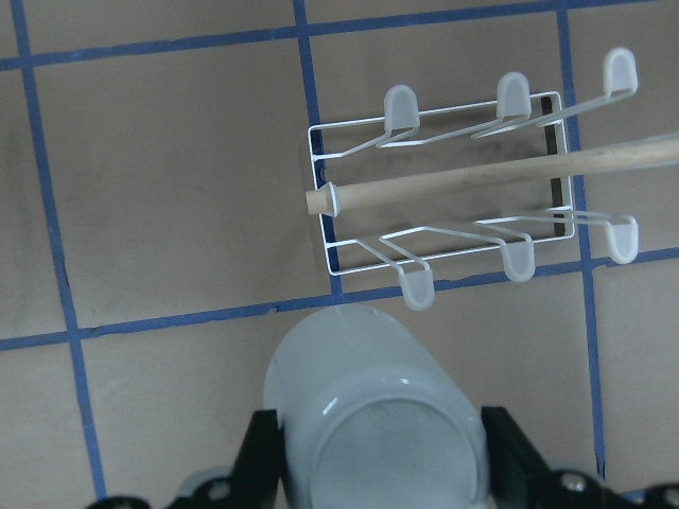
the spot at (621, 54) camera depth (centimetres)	29
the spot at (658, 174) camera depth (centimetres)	47
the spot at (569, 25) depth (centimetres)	45
